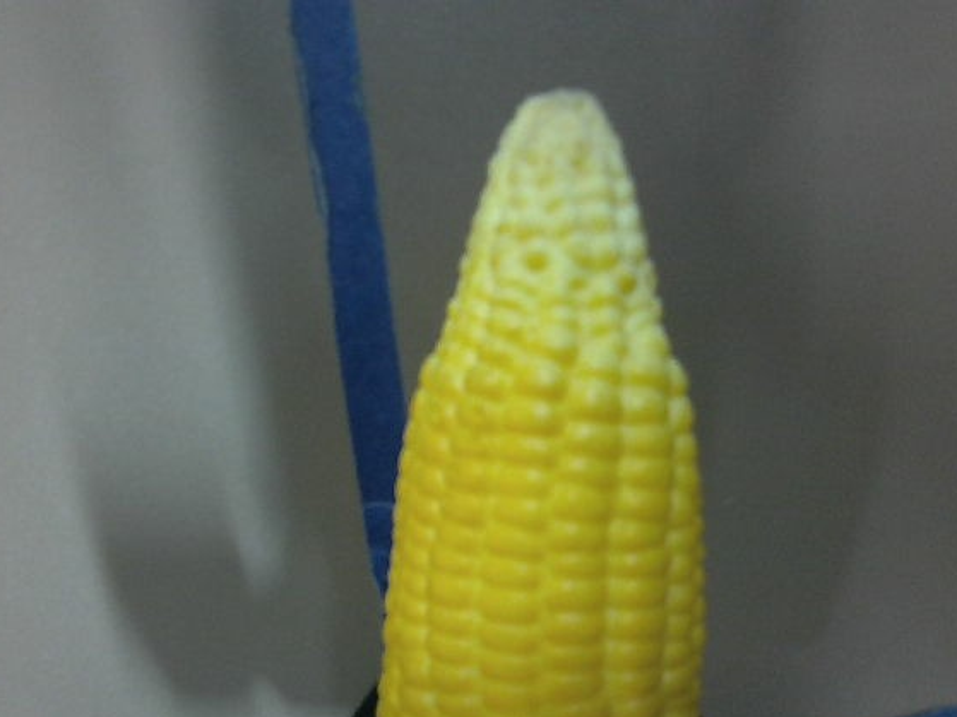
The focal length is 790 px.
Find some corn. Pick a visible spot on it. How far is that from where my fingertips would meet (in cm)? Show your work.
Where the fingertips would meet: at (511, 698), depth: about 16.0 cm
Corn: at (545, 599), depth: about 9.5 cm
Ahead = object depth - fingertip depth = 9.5 - 16.0 = -6.5 cm
Right of the fingertips: about -0.1 cm
Down from the fingertips: about -3.5 cm
Total distance = sqrt(ahead^2 + right^2 + down^2) = sqrt((-6.5)^2 + (-0.1)^2 + (-3.5)^2) = 7.4 cm
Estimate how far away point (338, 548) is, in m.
0.147
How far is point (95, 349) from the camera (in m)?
0.138
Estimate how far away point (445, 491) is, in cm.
10.0
